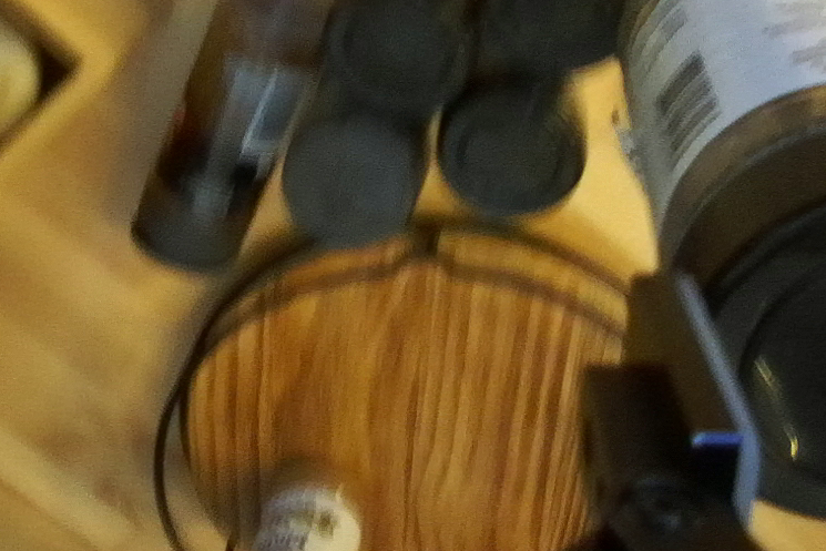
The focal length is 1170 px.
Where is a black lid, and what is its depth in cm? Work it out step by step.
Location: (509, 128)
Edge pixels: (439, 161), (583, 136)
Span in the image = sqrt((583 - 439)^2 + (161 - 136)^2) = 146 px
Actual span ≈ 4.3 cm
Distance from the camera = focal length * actual span / span in the image = 1170 * 4.3 / 146 = 34.5 cm
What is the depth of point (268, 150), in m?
0.426
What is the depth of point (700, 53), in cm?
20.0
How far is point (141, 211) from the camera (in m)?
0.448
